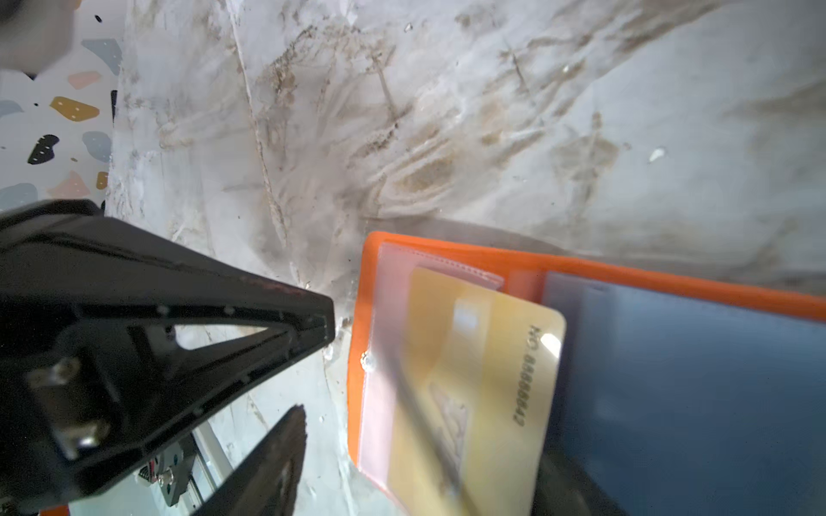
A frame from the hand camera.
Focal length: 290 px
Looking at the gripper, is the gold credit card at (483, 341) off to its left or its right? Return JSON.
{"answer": "right"}

